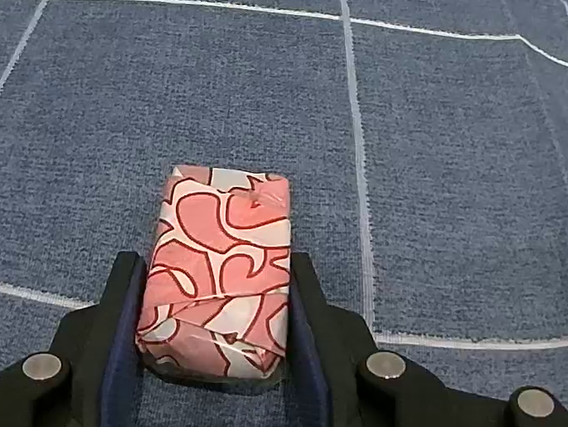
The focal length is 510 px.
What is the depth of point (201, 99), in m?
0.169
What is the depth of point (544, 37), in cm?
19.6
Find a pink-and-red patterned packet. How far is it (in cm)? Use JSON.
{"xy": [216, 286], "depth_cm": 10.4}
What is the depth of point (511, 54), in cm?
18.7
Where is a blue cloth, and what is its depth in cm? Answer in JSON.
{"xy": [552, 184], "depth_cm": 14.7}
